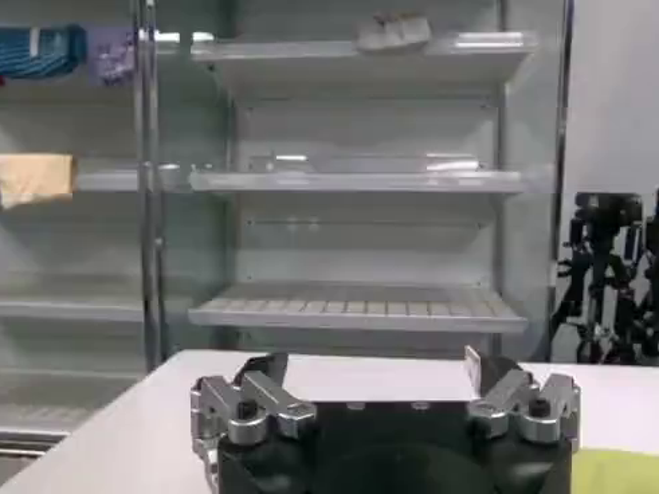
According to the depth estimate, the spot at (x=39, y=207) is 1.6 metres from the camera.
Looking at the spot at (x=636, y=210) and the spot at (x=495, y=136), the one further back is the spot at (x=495, y=136).
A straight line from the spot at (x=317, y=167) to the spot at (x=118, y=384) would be 1.0 metres long.
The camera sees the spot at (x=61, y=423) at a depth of 1.3 metres.
